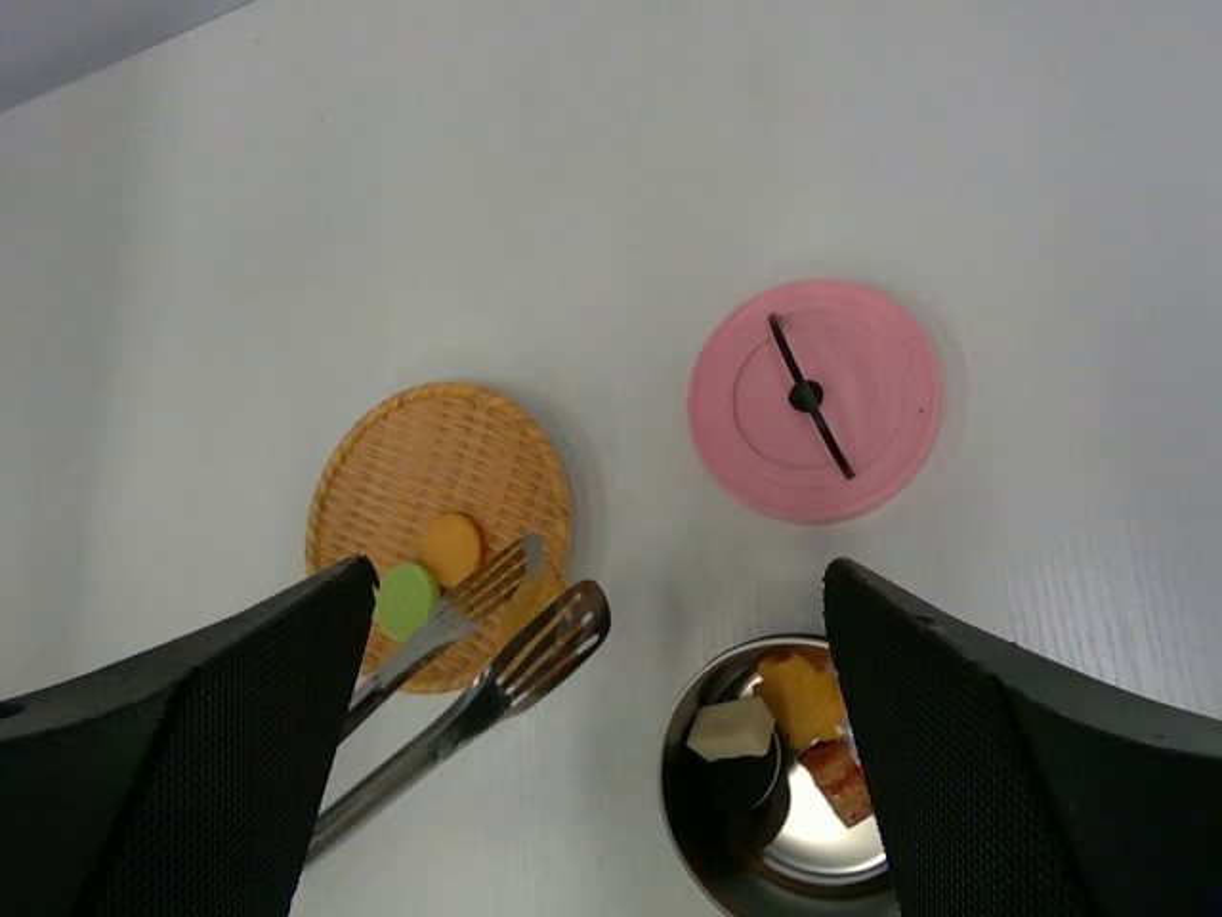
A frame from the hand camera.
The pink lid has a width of 12 centimeters.
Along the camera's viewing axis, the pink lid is 37 centimeters out.
